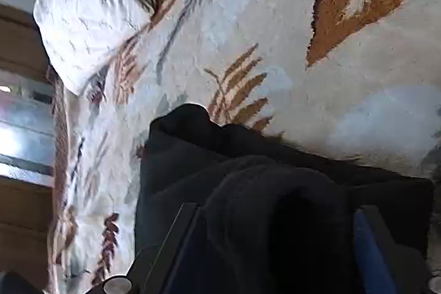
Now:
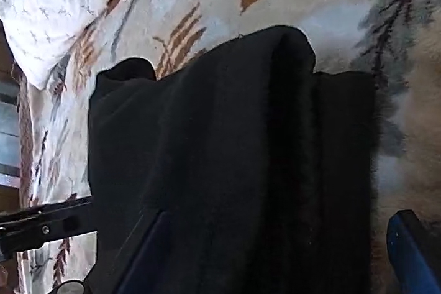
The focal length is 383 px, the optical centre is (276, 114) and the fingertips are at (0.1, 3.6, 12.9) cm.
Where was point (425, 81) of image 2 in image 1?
out of view
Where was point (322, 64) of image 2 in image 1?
[399, 147]
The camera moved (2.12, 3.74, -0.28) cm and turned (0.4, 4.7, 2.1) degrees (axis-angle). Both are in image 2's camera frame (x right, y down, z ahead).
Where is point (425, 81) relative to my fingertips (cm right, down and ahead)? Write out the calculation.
Same point in image 1: out of view, so can't triangulate
Depth ≈ 13.1 cm
Right of the camera ≈ 5.4 cm
Down from the camera ≈ -1.2 cm
Offset = (right, down, depth) - fingertips = (5.4, -1.2, 13.1) - (0.1, 3.6, 12.9) = (5.3, -4.8, 0.2) cm
Would closing now pinch that exact spot? no
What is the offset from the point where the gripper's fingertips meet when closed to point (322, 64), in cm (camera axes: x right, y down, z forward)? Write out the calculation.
Same point in image 1: (399, 147)
Lens distortion: small
With the camera's turn undone = (399, 147) rotated by (-0.4, -4.7, -2.1) degrees = (366, 145)
Disparity in y = 145 - 64 = 81 px
Pixels from centre = 145 - 114 = 31 px
Depth = (focal length × move down - pixels from centre × move ahead) / disparity = (383 × 3.74 - 31 × (-0.28)) / 81 = (1432.42 - (-8.68)) / 81 = 1441.1 / 81 = 17.8 cm
Right of the camera = (x - centre x) × depth / focal length = (322 - 276) × 17.8 / 383 = 2.1 cm
Down from the camera = (y - centre y) × depth / focal length = (64 - 114) × 17.8 / 383 = -2.3 cm
Offset = (right, down, depth) - fingertips = (2.1, -2.3, 17.8) - (0.1, 3.6, 12.9) = (2.0, -5.9, 4.9) cm
Would closing now pinch that exact spot? no
